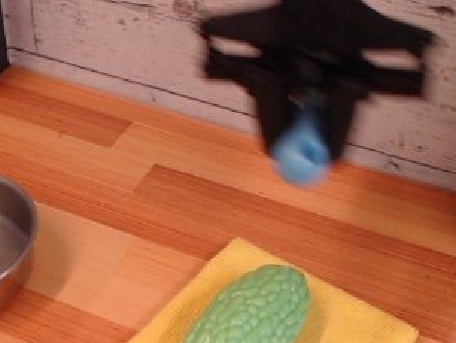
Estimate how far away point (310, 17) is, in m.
0.38
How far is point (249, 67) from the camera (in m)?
0.42
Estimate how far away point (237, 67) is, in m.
0.42
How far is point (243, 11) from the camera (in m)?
0.41
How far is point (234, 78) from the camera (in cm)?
42.6
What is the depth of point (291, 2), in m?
0.38
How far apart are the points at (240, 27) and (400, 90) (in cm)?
7.6
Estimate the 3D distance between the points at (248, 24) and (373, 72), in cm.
6.0
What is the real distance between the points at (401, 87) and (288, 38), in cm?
5.6
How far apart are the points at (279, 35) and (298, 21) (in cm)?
1.2
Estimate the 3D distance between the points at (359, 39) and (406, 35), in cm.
2.0
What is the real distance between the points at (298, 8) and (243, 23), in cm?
3.4
